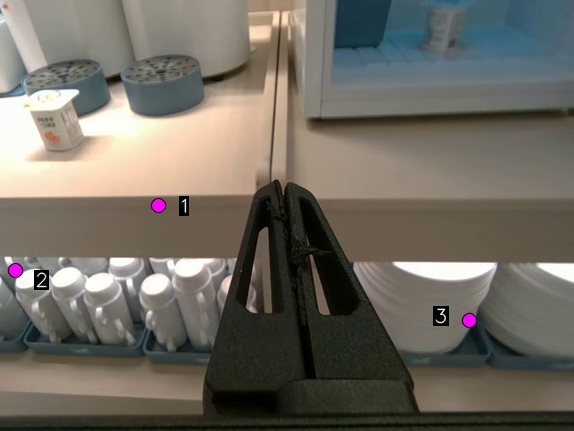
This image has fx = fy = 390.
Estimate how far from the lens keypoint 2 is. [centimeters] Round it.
77
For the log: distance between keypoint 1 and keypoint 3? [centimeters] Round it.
61
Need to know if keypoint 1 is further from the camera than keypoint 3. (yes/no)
No.
